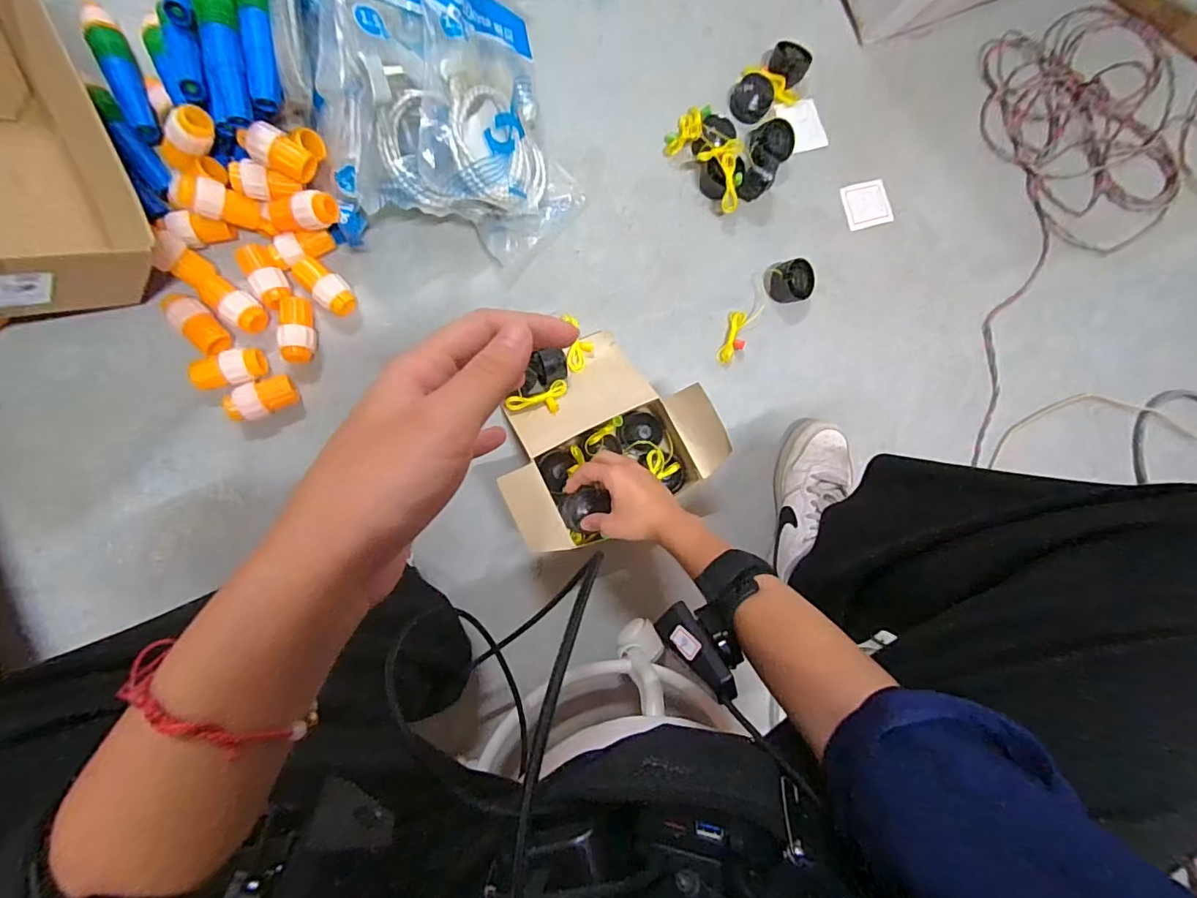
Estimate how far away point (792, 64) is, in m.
0.658
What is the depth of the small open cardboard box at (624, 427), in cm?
56.5
